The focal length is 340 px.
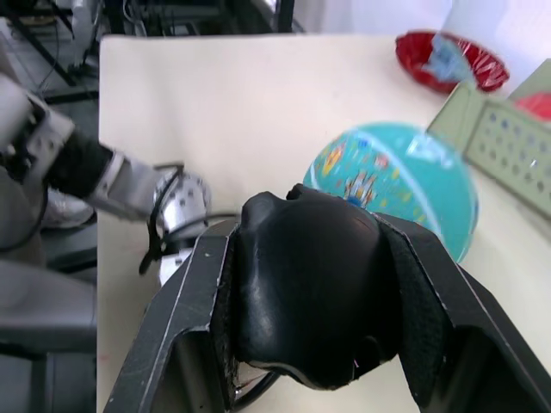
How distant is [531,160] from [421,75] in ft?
0.955

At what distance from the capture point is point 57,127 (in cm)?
28.9

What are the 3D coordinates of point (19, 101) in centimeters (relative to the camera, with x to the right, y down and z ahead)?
(-20.9, -8.1, 27.2)

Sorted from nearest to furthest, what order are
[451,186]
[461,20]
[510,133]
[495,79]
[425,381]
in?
[425,381] → [451,186] → [510,133] → [495,79] → [461,20]

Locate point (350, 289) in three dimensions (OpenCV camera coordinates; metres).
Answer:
(0.016, 0.018, 0.070)

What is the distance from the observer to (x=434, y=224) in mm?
266

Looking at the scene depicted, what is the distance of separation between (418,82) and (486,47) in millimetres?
275

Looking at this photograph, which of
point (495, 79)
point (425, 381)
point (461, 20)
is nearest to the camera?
point (425, 381)

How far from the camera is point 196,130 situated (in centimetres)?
52.5

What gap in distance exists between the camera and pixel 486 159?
1.558 feet

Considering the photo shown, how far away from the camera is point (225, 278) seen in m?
0.068

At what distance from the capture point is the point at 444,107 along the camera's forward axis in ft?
1.671

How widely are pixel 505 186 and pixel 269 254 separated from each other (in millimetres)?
515

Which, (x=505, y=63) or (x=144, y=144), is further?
(x=505, y=63)

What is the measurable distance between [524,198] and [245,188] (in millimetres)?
377

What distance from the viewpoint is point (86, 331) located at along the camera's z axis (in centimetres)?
48.0

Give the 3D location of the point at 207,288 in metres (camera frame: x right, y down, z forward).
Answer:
(-0.013, 0.016, 0.063)

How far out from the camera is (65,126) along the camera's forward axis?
0.966ft

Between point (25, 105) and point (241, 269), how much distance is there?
300 mm

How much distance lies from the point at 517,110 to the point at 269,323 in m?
0.490

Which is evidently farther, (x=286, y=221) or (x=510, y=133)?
(x=510, y=133)

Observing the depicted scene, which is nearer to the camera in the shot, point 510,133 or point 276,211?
point 276,211

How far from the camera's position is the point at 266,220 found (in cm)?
7.6
